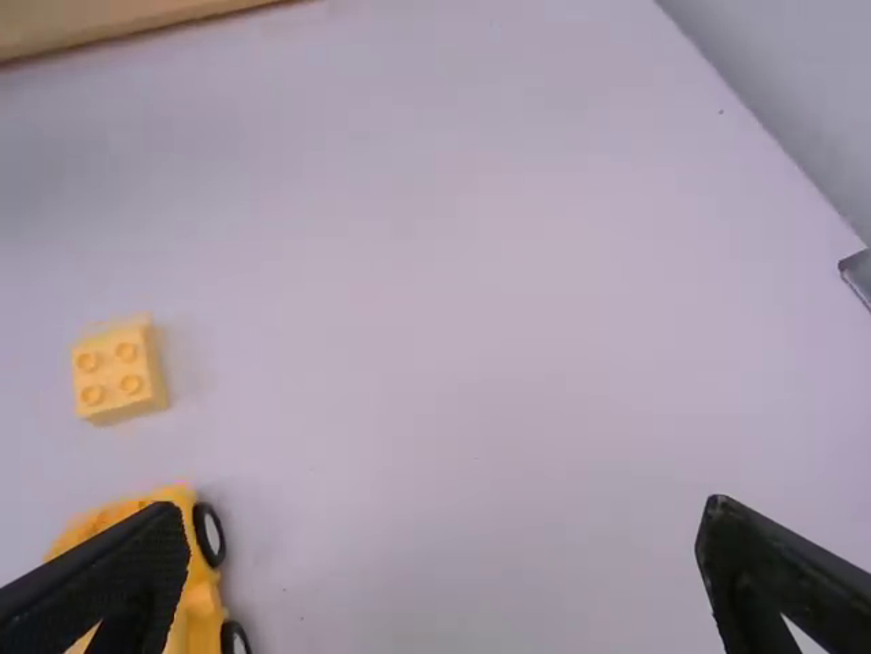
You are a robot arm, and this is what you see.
What does the arm have to do, in the gripper's frame, to bring its fingertips to the yellow car in mm? Just the number. Use signs: + is left and down and forward.
Answer:
[+87, +107, +55]
Horizontally speaking, is the yellow plastic block near column 116, row 364 right of the tool tip? Answer yes or no.
Answer:
no
